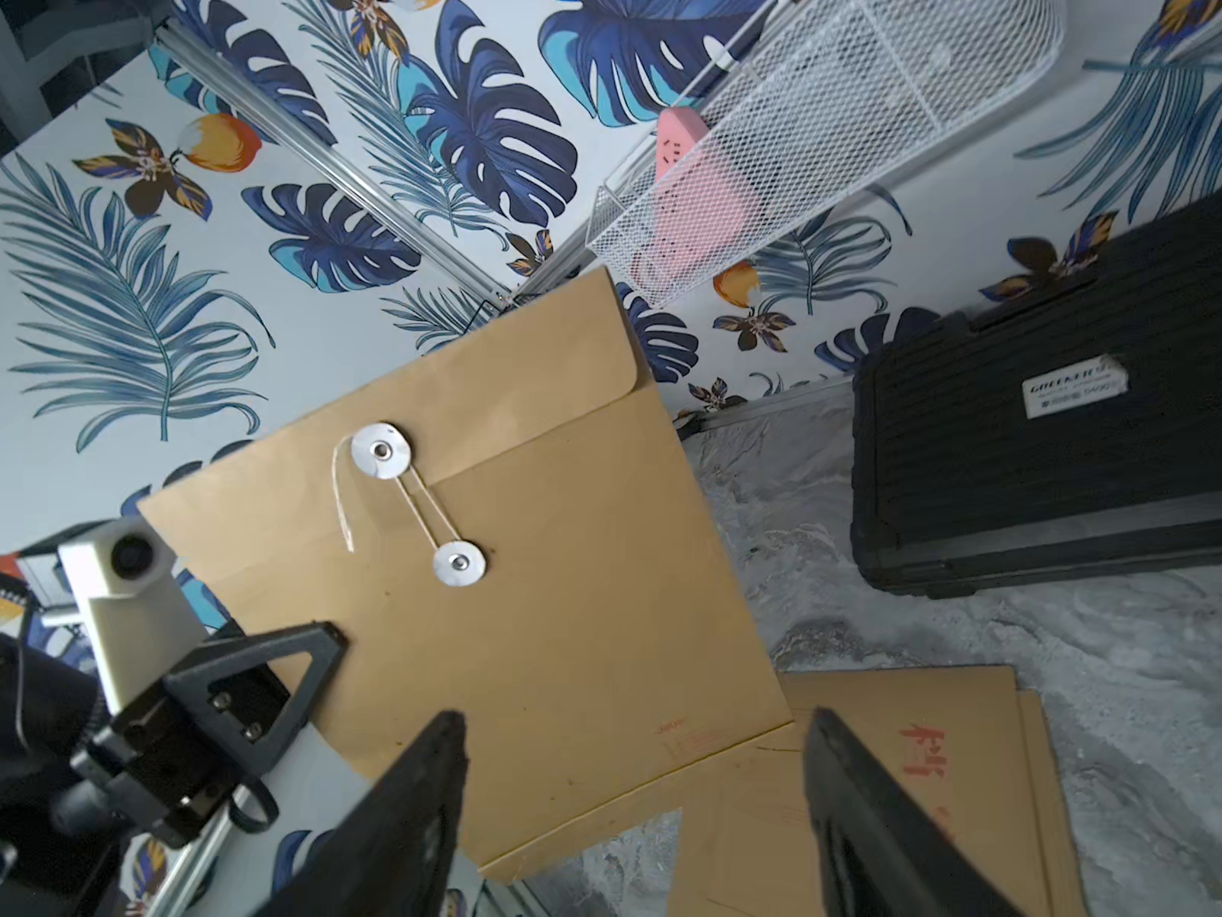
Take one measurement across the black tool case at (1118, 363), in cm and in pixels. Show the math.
True span ≈ 28.4 cm
Edge pixels: (1107, 242), (1139, 570)
Apparent span = √((1139 − 1107)² + (570 − 242)²) = 330 px
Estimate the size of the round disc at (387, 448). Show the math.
True span ≈ 2.5 cm
Edge pixels: (353, 460), (408, 442)
Apparent span = √((408 − 353)² + (460 − 442)²) = 58 px
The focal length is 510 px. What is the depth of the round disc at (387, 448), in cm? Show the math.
Depth = focal length × true span / apparent span = 510 × 2.5 / 58 = 22.0 cm
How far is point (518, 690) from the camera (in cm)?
25.9
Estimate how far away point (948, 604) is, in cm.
48.9
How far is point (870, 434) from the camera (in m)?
0.57
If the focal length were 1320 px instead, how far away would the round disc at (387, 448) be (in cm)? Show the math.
Depth = focal length × true span / apparent span = 1320 × 2.5 / 58 = 56.9 cm
